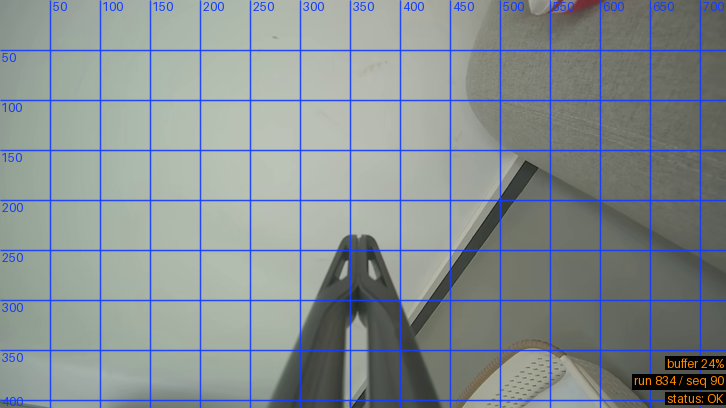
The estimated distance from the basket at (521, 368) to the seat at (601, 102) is 14.6 inches.
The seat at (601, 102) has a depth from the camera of 7.1 inches.
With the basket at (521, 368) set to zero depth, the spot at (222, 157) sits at 5.4 inches.
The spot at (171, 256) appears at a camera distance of 24.7 inches.
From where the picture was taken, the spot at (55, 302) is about 25.7 inches away.
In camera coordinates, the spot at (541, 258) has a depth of 21.9 inches.
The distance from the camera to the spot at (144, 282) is 25.8 inches.
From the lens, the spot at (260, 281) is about 27.2 inches away.
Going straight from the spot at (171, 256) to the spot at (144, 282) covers 4.5 inches.
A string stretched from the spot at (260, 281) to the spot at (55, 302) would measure 20.6 inches.
